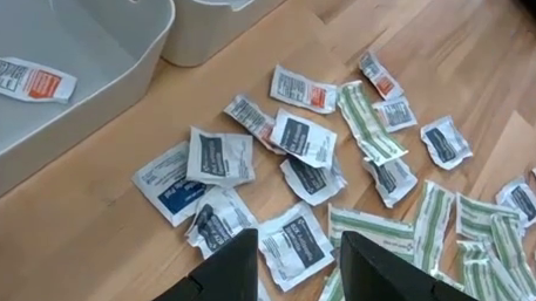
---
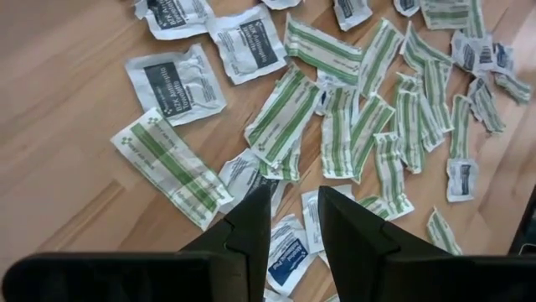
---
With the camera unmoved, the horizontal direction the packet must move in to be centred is right.
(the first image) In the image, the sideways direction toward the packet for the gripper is left.
